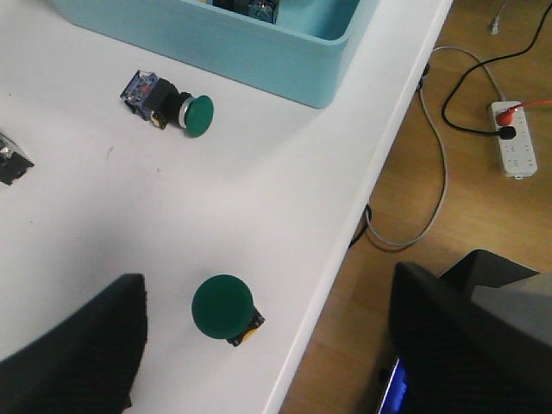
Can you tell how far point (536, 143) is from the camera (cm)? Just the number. 114
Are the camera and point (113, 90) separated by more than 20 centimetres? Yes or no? yes
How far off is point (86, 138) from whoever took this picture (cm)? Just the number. 40
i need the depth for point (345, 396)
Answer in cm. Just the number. 98
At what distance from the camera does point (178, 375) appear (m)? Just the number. 0.32
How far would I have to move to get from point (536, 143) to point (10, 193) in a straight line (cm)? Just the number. 121
